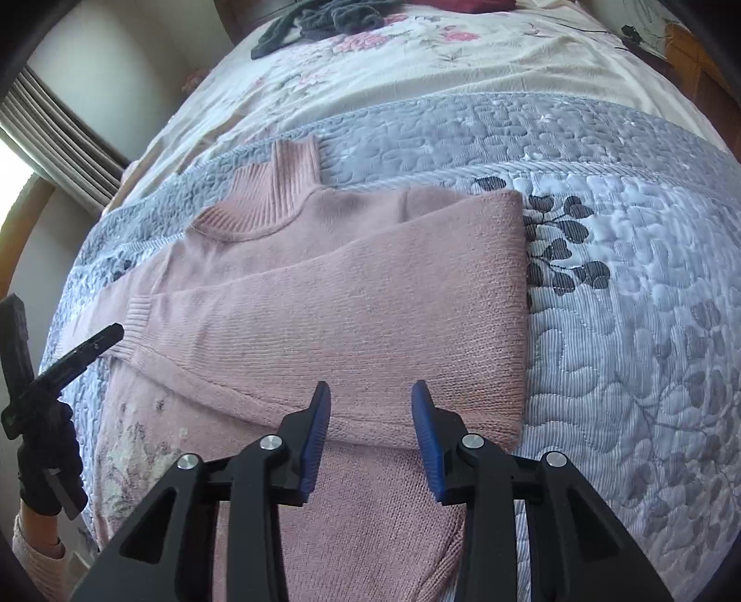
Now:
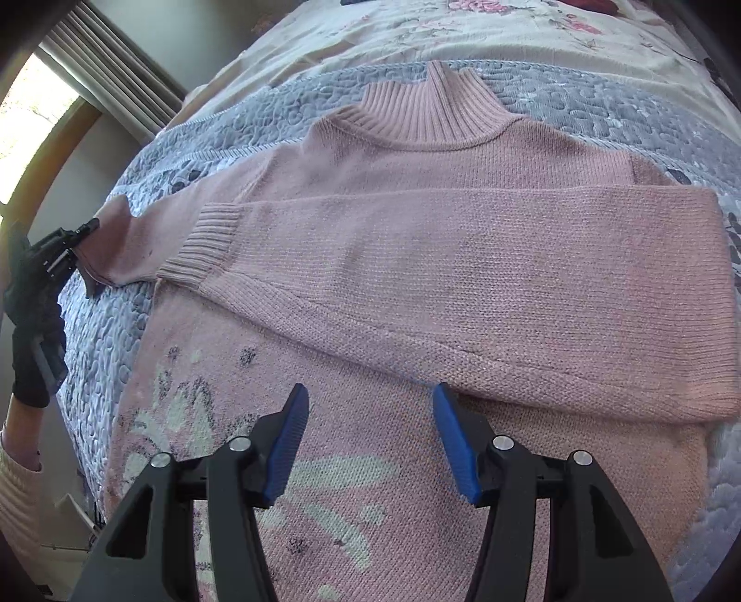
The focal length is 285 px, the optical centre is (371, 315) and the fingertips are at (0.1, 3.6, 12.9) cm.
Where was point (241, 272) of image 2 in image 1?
[152, 348]
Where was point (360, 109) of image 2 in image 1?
[219, 206]
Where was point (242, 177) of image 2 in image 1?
[154, 270]
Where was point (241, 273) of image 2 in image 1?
[152, 349]
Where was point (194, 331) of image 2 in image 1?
[132, 391]
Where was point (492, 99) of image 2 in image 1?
[311, 170]
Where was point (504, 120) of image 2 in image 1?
[305, 194]
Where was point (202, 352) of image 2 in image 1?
[137, 405]
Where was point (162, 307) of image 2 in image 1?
[114, 376]
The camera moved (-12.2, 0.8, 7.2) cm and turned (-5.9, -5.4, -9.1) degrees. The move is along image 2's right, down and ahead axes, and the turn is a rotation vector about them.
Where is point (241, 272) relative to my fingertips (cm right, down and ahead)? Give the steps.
Match in image 1: (152, 348)
Lens distortion: too large to triangulate
Depth by eye: about 20.7 cm
Right of the camera: about -10.2 cm
Down from the camera: about -3.5 cm
From the fingertips = (right, down, depth) - fingertips = (-10.2, -3.5, 20.7) - (0.1, 3.6, 12.9) = (-10.3, -7.1, 7.8) cm
Between the fingers? no
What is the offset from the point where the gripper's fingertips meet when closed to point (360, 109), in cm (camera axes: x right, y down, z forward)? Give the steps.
Match in image 1: (219, 206)
Lens distortion: too large to triangulate
Depth by eye: about 21.5 cm
Right of the camera: about -1.0 cm
Down from the camera: about -19.3 cm
From the fingertips = (right, down, depth) - fingertips = (-1.0, -19.3, 21.5) - (0.1, 3.6, 12.9) = (-1.1, -22.9, 8.6) cm
Between the fingers? no
